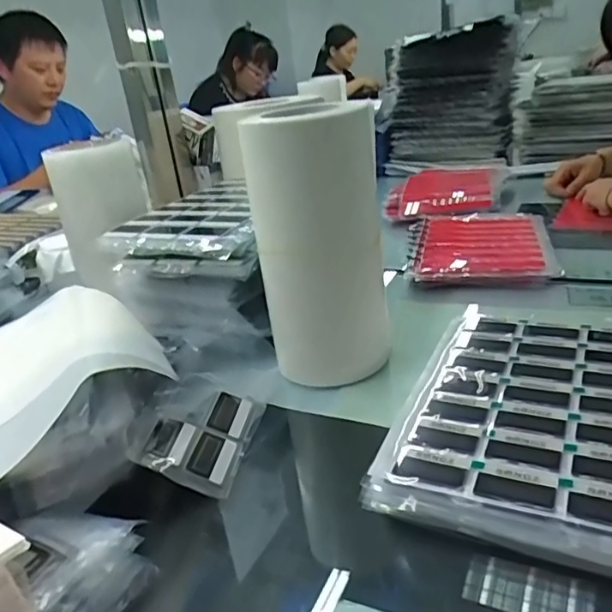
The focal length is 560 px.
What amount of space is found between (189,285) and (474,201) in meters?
0.63

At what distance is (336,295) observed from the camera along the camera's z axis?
62.1 cm

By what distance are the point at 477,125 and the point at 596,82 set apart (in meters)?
0.44

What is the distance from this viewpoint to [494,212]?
104.0 cm

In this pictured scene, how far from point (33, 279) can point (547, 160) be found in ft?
4.31

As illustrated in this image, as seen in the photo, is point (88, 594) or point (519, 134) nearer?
point (88, 594)

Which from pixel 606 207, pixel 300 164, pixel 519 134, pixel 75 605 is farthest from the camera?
pixel 519 134

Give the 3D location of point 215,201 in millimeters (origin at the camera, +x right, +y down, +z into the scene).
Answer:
(-126, -146, 783)

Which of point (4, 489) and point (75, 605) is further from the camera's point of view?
point (4, 489)

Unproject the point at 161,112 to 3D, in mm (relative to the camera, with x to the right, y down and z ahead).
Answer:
(-247, -330, 963)

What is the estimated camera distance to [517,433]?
0.46 m

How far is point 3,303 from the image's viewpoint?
2.720 ft

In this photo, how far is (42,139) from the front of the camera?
70.12 inches

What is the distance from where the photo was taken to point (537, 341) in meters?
0.58

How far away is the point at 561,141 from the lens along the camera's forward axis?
156.3 centimetres

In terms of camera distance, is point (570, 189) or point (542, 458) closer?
point (542, 458)

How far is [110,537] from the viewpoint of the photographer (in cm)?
38.5

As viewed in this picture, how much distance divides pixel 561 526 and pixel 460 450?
0.296 feet

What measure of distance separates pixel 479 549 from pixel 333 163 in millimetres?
352

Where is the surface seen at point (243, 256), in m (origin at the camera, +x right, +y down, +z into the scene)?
(-0.069, -0.054, 0.616)

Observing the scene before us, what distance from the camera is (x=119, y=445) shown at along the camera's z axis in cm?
46.5

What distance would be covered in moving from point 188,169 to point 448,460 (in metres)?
0.76

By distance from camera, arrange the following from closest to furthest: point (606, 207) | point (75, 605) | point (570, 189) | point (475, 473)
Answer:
point (75, 605)
point (475, 473)
point (606, 207)
point (570, 189)
